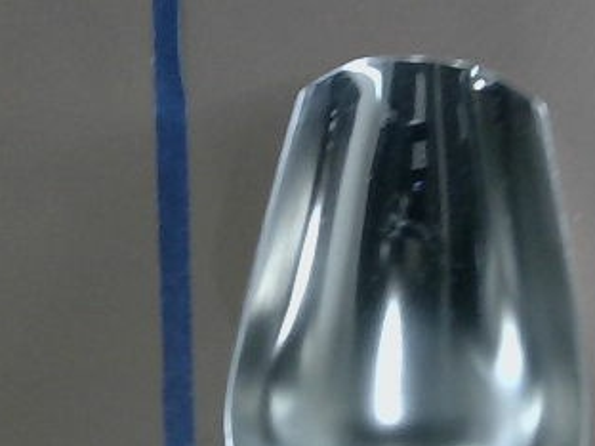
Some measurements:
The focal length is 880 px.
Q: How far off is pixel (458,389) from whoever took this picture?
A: 10.0 in
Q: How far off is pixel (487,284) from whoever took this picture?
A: 9.9 in
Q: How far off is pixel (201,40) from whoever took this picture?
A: 10.7 in
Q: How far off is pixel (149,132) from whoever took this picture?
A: 10.9 in
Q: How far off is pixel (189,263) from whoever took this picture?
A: 11.1 in
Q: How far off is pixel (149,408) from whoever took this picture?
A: 11.3 in
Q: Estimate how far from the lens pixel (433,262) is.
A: 9.9 in
